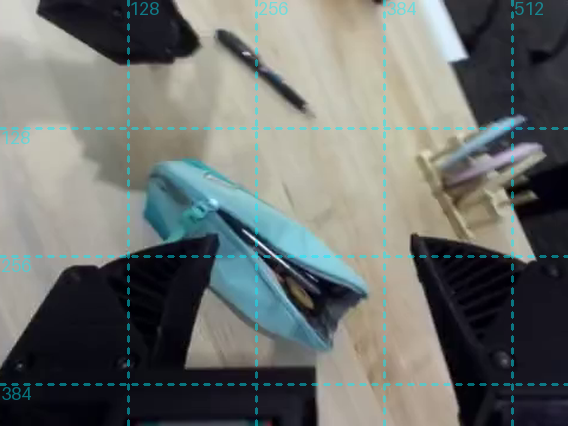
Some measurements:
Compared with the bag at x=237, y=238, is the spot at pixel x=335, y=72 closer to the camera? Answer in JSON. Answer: {"result": false}
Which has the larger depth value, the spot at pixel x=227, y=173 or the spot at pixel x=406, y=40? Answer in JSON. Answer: {"result": "spot at pixel x=406, y=40"}
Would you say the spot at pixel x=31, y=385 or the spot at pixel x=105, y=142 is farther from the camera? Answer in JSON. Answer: {"result": "spot at pixel x=105, y=142"}
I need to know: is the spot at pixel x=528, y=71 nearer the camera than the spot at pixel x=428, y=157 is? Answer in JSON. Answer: {"result": false}
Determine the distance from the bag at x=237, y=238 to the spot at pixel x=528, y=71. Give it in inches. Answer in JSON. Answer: {"result_in": 88.1}
